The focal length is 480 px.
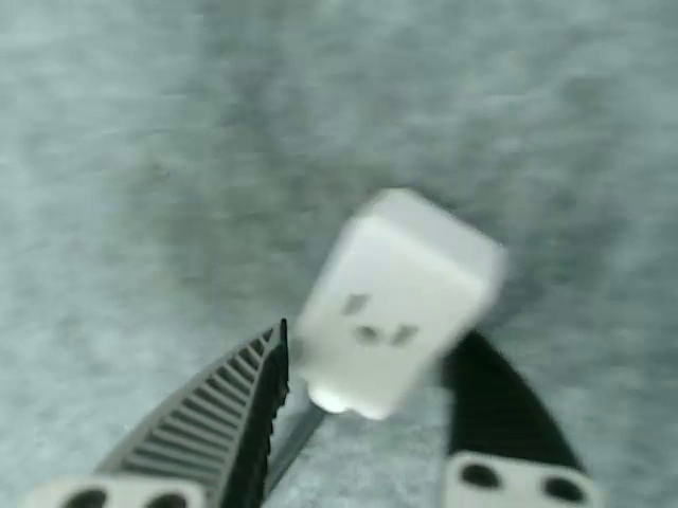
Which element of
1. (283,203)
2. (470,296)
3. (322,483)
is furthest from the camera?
(322,483)

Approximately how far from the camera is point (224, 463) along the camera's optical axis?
0.080 metres

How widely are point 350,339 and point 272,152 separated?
0.165ft

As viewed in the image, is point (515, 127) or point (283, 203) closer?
point (515, 127)

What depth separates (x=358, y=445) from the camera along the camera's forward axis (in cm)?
13.6

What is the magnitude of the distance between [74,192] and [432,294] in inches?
4.39

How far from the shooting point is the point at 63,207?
0.147 m

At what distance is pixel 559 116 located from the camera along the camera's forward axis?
0.098 m

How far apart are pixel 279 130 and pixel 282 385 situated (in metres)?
0.062

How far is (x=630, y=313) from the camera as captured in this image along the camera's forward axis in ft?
0.343

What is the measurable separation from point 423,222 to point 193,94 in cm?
6.8

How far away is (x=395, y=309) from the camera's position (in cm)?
10.3

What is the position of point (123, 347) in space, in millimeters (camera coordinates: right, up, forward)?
(-69, -30, 154)

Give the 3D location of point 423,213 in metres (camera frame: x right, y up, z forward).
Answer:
(0.019, 0.009, 0.105)

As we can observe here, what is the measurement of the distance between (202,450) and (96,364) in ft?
0.313

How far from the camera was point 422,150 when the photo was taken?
10.8cm

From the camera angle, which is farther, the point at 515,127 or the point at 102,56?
the point at 102,56

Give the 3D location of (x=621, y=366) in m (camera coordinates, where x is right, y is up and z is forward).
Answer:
(0.064, -0.025, 0.108)

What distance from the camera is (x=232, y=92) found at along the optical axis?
0.120 meters

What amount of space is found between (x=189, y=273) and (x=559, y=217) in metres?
0.098

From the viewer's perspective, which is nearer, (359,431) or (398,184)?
(398,184)

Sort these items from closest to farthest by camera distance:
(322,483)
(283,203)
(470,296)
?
(470,296) < (283,203) < (322,483)

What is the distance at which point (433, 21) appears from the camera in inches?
3.96
